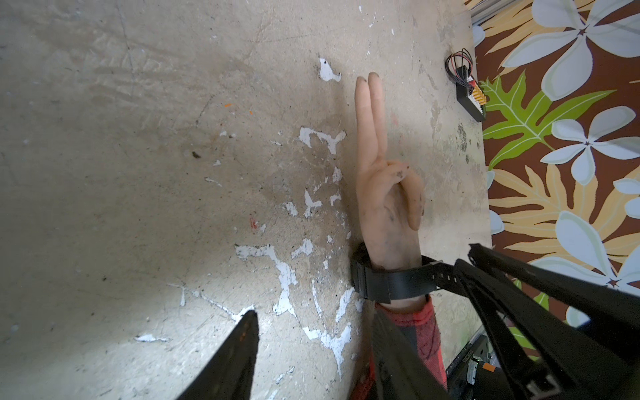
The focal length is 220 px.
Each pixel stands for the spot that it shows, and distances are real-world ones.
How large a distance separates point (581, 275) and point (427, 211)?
1.538ft

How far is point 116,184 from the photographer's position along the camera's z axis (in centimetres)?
11.9

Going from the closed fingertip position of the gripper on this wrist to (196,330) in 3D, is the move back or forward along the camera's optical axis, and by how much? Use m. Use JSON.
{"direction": "forward", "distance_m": 0.043}

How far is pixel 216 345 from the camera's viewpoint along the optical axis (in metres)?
0.145

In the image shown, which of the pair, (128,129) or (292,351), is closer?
(128,129)

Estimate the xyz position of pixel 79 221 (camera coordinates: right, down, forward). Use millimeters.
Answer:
(-116, 11, 110)

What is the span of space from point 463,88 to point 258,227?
1.679ft

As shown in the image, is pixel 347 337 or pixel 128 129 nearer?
pixel 128 129

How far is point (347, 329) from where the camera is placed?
22.1 centimetres

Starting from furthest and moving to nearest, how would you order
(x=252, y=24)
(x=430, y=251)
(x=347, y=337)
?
(x=430, y=251) > (x=347, y=337) > (x=252, y=24)

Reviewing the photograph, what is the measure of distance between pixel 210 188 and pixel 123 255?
0.183 ft

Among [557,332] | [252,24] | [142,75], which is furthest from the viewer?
[252,24]

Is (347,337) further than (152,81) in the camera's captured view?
Yes

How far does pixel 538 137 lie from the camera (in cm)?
55.5

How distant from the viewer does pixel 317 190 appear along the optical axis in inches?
8.18

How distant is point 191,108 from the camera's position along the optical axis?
0.475 ft

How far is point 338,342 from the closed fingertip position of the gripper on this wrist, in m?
0.142

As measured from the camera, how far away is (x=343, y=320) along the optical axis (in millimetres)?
219

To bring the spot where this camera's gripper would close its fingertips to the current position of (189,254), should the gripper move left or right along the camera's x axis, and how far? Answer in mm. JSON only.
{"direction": "left", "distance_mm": 79}

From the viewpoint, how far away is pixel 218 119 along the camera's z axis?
15.5 cm

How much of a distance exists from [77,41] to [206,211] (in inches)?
3.99

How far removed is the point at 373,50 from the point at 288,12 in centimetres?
12.8

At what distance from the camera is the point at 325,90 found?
0.223 m

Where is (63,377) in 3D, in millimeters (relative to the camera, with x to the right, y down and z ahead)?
(-117, 78, 103)

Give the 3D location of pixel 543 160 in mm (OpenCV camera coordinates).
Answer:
(554, -83, 548)

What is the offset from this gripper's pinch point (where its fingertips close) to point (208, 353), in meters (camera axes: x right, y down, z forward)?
(-0.069, 0.042, 0.046)

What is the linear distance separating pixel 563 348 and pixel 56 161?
9.77 inches
